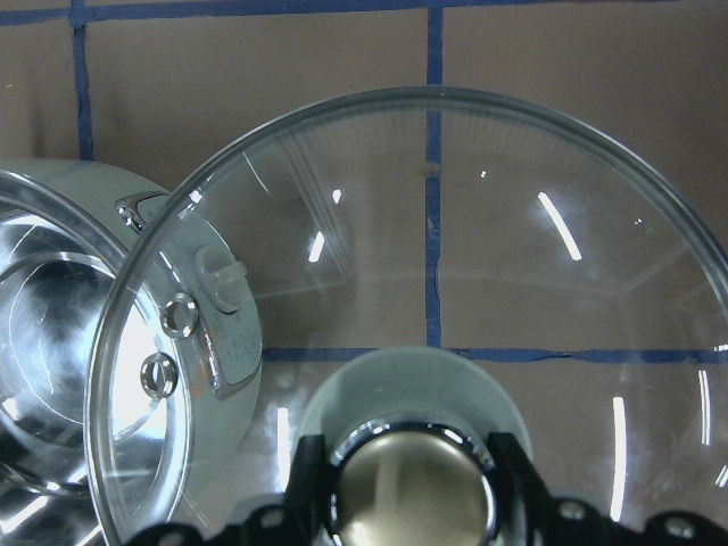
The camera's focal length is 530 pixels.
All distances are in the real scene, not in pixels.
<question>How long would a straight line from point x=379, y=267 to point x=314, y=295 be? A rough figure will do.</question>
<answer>5cm</answer>
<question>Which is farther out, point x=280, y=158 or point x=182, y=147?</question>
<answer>point x=182, y=147</answer>
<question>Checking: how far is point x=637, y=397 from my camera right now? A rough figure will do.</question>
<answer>37cm</answer>
